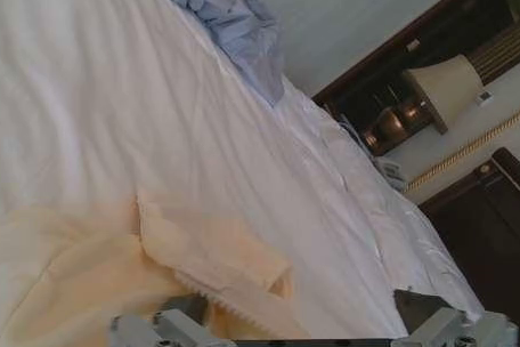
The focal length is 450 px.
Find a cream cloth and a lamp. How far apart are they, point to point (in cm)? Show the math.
Cream cloth: pixel (30, 308), depth: about 18.6 cm
Lamp: pixel (446, 86), depth: about 241.9 cm
Gap across the image: about 120.9 cm
Depth gap = 241.9 - 18.6 = 223.3 cm
Distance = sqrt(gap across the image^2 + depth gap^2) = sqrt(120.9^2 + 223.3^2) = 253.9 cm
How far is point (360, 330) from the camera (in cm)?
65.3
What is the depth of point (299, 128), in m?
1.21
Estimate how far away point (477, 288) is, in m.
1.98
